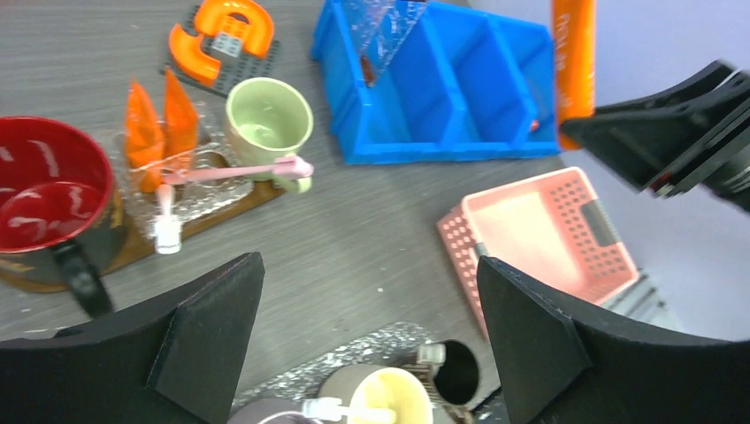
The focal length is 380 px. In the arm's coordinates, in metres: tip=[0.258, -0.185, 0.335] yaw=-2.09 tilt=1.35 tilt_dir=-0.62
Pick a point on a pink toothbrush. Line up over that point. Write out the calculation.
Pink toothbrush: at (293, 168)
Where the gripper would land: (244, 348)
Offset right in the image ≈ -0.005 m, after correcting for the viewing angle (in raw pixels, the point is right of the landing spot)
Offset up in the image ≈ 0.123 m
Image right, in the arm's axes = (cos(yaw), sin(yaw)) = (cos(-2.09), sin(-2.09)) = (-0.496, -0.868)
Image up, in the arm's axes = (-sin(yaw), cos(yaw)) = (0.868, -0.496)
Move = offset right * image right + offset up * image up = -0.005 * (-0.496, -0.868) + 0.123 * (0.868, -0.496) = (0.109, -0.057) m
Target = tip + move = (0.258, -0.185) + (0.109, -0.057) = (0.367, -0.242) m
Distance to move = sqrt(0.109^2 + (-0.057)^2) = 0.123 m
Lined up before the move (within 0.02 m)? 0.123 >= 0.02, so no
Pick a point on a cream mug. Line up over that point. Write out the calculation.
Cream mug: at (269, 112)
Where the gripper would land: (244, 348)
Offset right in the image ≈ -0.021 m, after correcting for the viewing angle (in raw pixels, the point is right of the landing spot)
Offset up in the image ≈ 0.251 m
Image right, in the arm's axes = (cos(yaw), sin(yaw)) = (cos(-2.09), sin(-2.09)) = (-0.496, -0.868)
Image up, in the arm's axes = (-sin(yaw), cos(yaw)) = (0.868, -0.496)
Move = offset right * image right + offset up * image up = -0.021 * (-0.496, -0.868) + 0.251 * (0.868, -0.496) = (0.228, -0.106) m
Target = tip + move = (0.258, -0.185) + (0.228, -0.106) = (0.486, -0.291) m
Distance to move = sqrt(0.228^2 + (-0.106)^2) = 0.251 m
Lined up before the move (within 0.02 m)? 0.251 >= 0.02, so no
